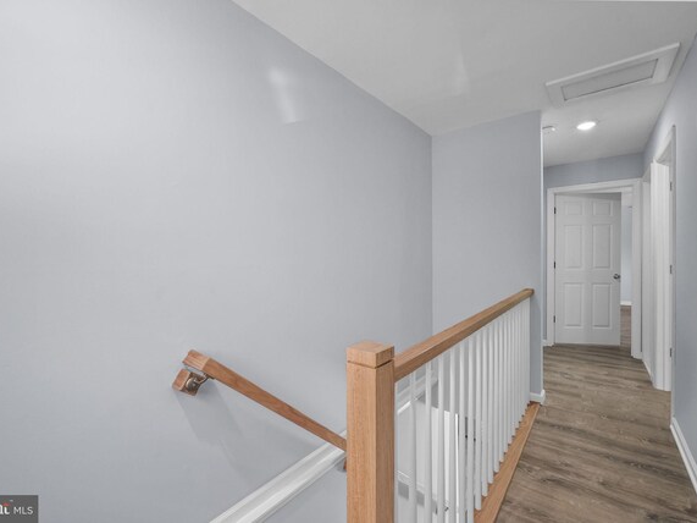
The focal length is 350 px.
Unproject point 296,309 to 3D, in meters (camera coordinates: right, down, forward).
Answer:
(-0.30, 0.27, 1.96)

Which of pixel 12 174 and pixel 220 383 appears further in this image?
pixel 220 383

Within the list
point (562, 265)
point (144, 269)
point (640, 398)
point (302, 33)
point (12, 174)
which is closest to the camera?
point (12, 174)

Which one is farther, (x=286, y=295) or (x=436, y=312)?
(x=436, y=312)

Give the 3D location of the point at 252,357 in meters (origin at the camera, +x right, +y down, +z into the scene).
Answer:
(-0.48, 0.48, 1.72)

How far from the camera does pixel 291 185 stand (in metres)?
1.93

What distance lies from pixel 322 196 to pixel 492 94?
1507 mm

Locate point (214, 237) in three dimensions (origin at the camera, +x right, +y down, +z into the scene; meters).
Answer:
(-0.61, -0.11, 1.57)

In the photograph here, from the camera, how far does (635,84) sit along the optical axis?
2.36 m

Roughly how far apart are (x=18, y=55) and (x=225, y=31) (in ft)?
2.73

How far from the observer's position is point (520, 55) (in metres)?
2.05

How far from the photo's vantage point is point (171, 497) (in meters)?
1.37

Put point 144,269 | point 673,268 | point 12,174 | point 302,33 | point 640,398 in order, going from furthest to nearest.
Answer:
point 640,398 → point 673,268 → point 302,33 → point 144,269 → point 12,174

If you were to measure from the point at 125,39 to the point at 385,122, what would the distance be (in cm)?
184

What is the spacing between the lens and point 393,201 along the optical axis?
2.81 metres

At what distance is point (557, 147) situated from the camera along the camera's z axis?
374cm

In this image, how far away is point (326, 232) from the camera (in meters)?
2.17

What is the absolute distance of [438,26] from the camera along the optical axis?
1785 mm

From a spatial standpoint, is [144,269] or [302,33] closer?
[144,269]

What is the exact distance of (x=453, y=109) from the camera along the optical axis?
2.79 metres

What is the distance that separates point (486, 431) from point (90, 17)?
7.80ft

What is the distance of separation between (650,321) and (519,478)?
2654mm

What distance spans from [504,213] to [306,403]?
7.31 ft
